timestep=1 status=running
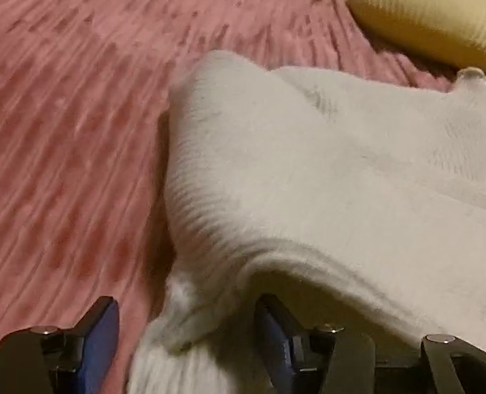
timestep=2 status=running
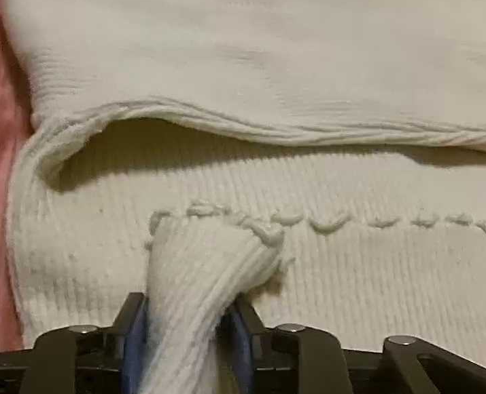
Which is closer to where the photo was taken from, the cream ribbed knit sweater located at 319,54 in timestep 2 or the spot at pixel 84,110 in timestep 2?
spot at pixel 84,110 in timestep 2

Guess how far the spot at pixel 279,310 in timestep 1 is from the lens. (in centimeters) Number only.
12.9

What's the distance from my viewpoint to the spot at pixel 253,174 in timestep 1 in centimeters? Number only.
16.9

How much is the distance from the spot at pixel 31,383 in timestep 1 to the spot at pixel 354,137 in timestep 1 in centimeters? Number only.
20.9

